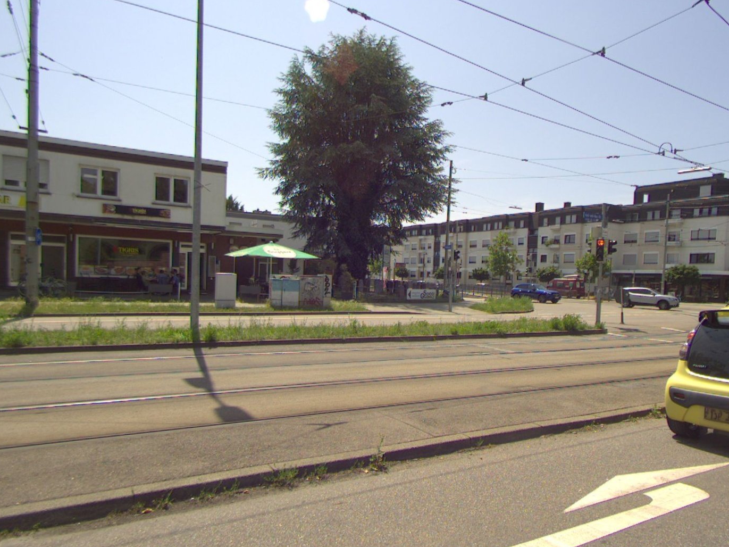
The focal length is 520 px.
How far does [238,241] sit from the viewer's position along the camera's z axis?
3158 centimetres

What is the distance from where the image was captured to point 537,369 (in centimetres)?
897

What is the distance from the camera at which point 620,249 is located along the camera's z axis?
7353 cm

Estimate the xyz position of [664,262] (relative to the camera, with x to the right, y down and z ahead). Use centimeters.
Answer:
(3894, -134, 6724)

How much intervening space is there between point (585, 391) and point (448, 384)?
1.88 m

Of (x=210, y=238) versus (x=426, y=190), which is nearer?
(x=210, y=238)

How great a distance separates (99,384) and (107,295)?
59.2 ft

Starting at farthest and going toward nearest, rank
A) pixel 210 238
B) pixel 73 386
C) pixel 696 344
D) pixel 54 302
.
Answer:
pixel 210 238 > pixel 54 302 > pixel 73 386 > pixel 696 344

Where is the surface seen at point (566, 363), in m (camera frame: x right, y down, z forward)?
(3.77, 1.62, 9.67)

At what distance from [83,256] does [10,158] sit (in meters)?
8.36

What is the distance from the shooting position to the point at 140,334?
1004 centimetres

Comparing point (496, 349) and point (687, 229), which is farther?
point (687, 229)

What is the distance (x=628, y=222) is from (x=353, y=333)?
71.5 m

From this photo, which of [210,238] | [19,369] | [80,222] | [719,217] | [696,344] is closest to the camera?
[696,344]

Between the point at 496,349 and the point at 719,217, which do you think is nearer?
the point at 496,349

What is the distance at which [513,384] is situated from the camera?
7572 mm

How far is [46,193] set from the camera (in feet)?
78.9

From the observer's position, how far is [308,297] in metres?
24.0

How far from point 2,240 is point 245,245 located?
36.6 feet

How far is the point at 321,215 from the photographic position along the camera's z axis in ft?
135

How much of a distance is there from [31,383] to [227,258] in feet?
82.8

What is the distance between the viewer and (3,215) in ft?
81.6

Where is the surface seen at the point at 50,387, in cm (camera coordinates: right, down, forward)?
(-379, 133, 635)
